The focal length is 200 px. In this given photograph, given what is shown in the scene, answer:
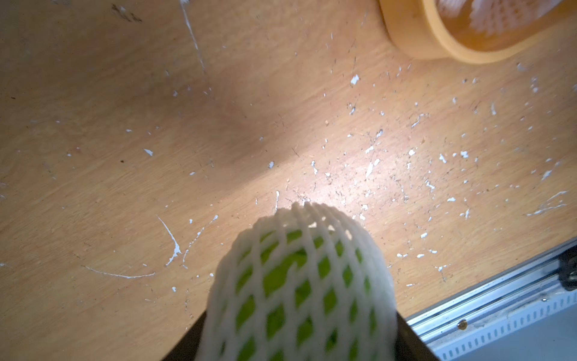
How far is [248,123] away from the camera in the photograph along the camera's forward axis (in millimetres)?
179

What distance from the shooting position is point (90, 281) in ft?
0.701

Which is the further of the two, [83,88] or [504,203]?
[504,203]

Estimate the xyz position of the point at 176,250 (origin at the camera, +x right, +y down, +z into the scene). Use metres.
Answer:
(-0.126, 0.067, 0.214)

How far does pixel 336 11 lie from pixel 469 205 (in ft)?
0.809

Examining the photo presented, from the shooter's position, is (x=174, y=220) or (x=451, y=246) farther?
(x=451, y=246)

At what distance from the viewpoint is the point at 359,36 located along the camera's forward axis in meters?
0.167

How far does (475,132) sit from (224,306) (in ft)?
0.887

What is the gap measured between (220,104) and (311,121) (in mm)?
80

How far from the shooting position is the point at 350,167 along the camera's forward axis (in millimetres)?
207

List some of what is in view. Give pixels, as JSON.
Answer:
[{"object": "netted green apple", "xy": [300, 281]}]

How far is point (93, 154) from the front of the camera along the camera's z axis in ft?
0.563

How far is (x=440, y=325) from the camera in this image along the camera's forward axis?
30.9 centimetres

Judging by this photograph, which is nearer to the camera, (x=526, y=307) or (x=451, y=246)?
(x=451, y=246)

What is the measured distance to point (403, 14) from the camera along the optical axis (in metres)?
0.136

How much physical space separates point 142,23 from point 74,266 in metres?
0.228

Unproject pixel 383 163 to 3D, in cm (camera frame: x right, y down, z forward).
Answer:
(9.1, -1.9, 21.0)

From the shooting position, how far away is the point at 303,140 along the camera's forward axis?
0.191m
